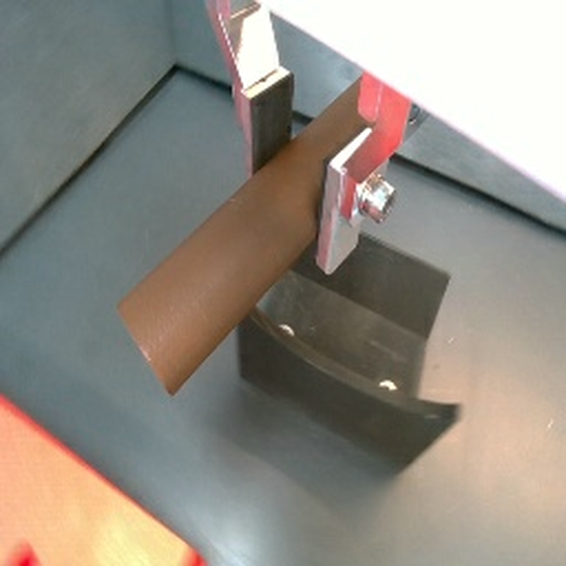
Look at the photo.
Along the camera's viewing axis, point [257, 233] is one hundred twenty-nine millimetres out.
Point [222, 432] has a depth from the camera of two hundred twenty-eight millimetres.
The camera sees point [131, 284] at a depth of two hundred seventy-five millimetres.
Looking at point [189, 306] and point [215, 405], the one further back is point [215, 405].
